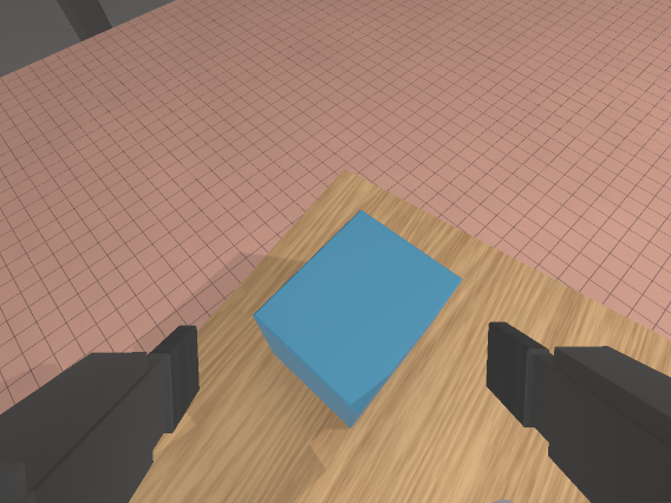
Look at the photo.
the box seen at x=354, y=313 depth value: 14.7 cm
pixel x=134, y=269 depth from viewpoint: 22.5 cm
viewer distance to pixel x=506, y=296: 21.7 cm
pixel x=606, y=108 vs pixel x=522, y=389 nearer: Pixel x=522, y=389
proximity winner pixel x=574, y=151 vs pixel x=106, y=11: Pixel x=574, y=151
